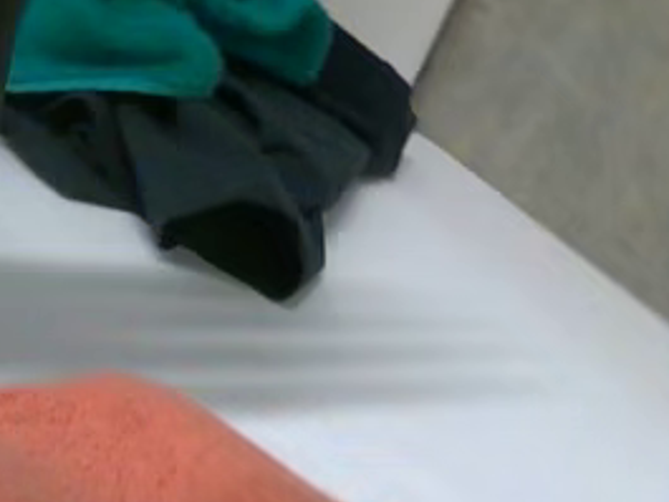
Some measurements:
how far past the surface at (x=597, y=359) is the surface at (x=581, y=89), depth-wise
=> 23.4 cm
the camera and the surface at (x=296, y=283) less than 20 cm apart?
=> no
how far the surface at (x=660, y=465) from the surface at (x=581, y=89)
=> 42.3 cm
